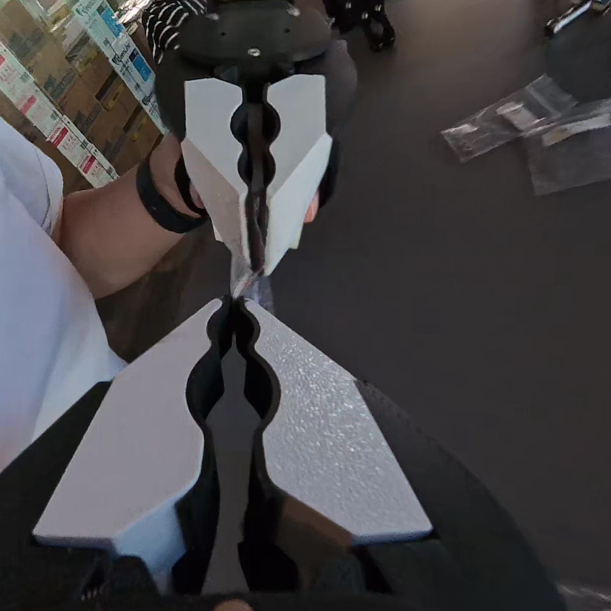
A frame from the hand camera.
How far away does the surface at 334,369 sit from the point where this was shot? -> The surface at 334,369 sits about 10.1 centimeters away.
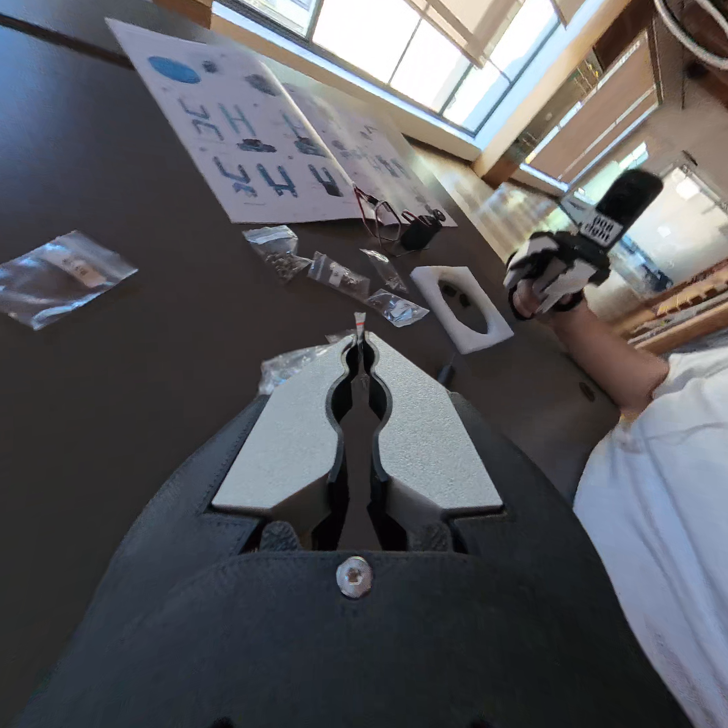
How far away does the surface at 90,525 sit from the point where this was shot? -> The surface at 90,525 sits about 12.8 centimeters away.
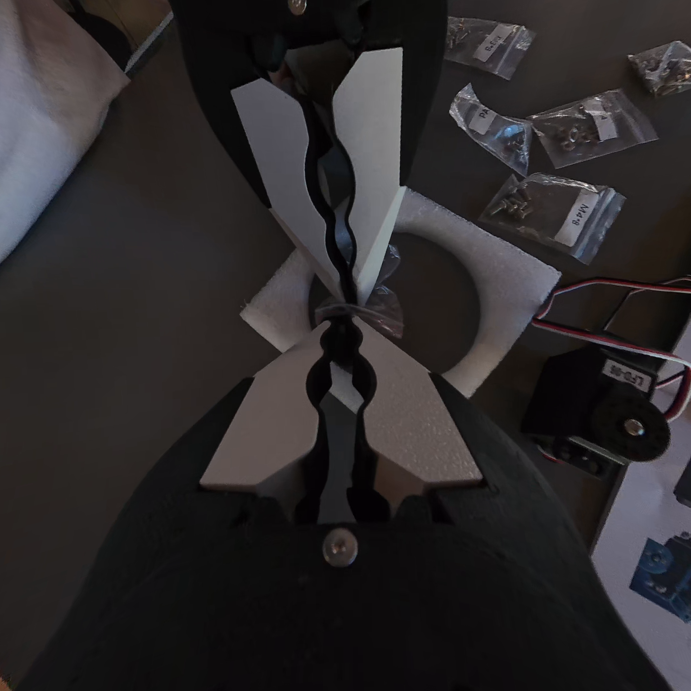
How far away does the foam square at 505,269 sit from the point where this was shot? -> The foam square at 505,269 sits about 14.7 centimeters away.
